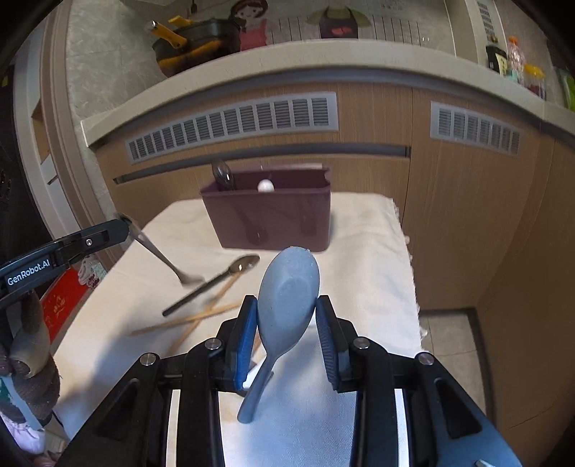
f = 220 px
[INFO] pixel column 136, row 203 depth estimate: 61.5 cm
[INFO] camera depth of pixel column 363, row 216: 37.1 cm
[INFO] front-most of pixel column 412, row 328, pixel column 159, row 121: Pixel column 412, row 328
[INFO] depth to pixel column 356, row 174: 42.9 cm
